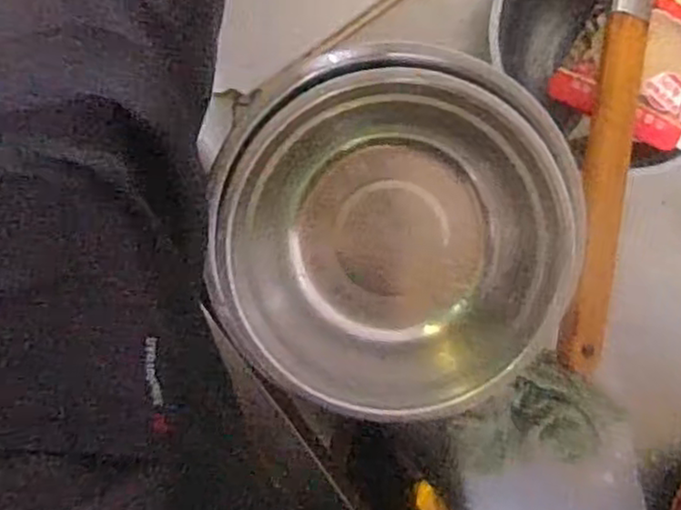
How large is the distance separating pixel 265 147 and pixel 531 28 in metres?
0.31

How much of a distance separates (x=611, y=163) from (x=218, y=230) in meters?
0.31

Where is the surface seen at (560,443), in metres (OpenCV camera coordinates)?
(0.209, 0.179, 0.657)

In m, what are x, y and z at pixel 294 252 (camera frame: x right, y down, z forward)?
(-0.034, -0.002, 0.524)

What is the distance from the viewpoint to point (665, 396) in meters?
0.68

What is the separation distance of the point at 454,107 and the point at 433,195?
8.1 cm

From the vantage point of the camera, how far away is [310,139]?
1.662ft

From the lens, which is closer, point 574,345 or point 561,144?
point 561,144

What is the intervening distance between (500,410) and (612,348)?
12.7cm

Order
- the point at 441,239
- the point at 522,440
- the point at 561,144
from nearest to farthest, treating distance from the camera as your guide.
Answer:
the point at 561,144
the point at 441,239
the point at 522,440

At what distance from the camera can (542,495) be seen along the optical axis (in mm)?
679

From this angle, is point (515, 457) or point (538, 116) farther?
point (515, 457)

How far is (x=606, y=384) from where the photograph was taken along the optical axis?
67.2 centimetres

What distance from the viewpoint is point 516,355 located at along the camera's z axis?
476 mm

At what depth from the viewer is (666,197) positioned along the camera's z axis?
0.65 meters

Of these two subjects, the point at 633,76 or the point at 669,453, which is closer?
the point at 633,76

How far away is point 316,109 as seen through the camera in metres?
0.46

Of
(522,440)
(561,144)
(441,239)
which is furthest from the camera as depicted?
(522,440)

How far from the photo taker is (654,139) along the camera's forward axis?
1.882 ft

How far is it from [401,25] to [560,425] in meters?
0.40

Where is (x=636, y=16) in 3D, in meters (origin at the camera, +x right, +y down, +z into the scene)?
(0.240, -0.193, 0.562)

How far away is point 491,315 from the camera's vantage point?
1.613ft

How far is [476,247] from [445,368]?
0.10 metres
